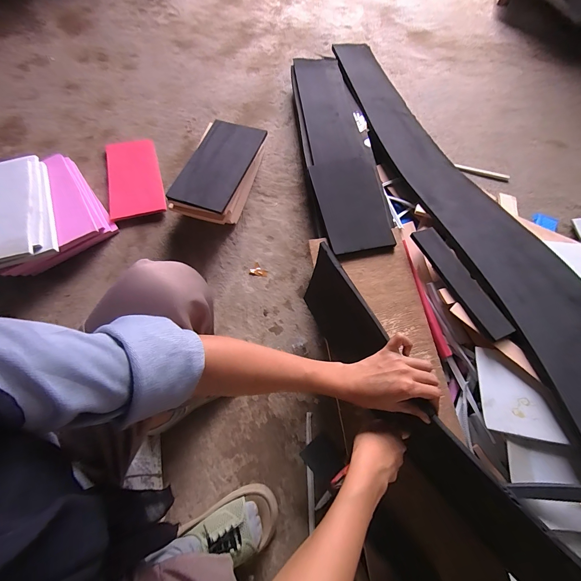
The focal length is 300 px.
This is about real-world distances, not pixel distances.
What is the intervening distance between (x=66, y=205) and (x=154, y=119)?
42.0cm

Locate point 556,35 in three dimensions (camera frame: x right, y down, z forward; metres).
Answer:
(1.035, -0.994, 1.150)

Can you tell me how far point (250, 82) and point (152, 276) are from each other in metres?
1.02

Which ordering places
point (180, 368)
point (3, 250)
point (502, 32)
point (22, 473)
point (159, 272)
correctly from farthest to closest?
1. point (502, 32)
2. point (3, 250)
3. point (159, 272)
4. point (180, 368)
5. point (22, 473)

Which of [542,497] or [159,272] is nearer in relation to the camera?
[159,272]

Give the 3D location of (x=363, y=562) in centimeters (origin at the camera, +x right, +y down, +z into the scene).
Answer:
(11.9, 44.3, 48.1)

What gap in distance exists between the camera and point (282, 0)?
125.6 cm

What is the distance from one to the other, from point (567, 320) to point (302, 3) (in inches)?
59.60

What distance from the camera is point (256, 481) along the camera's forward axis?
1.925 ft

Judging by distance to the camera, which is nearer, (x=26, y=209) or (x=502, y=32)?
(x=26, y=209)

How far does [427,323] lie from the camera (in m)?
0.64

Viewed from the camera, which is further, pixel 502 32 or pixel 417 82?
pixel 502 32

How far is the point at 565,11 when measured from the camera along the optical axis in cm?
115.5

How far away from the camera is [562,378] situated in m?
0.55

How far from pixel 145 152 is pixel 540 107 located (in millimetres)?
1336

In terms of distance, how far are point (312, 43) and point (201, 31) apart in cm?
42.7

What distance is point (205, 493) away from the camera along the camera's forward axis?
1.906ft

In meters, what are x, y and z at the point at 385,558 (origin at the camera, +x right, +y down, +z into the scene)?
(0.153, 0.432, 0.477)

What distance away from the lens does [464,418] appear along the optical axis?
23.19 inches

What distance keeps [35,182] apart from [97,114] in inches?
14.71

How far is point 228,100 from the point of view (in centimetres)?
100.5

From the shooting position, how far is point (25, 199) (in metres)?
0.71

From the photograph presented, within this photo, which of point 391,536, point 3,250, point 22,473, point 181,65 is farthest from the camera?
point 181,65
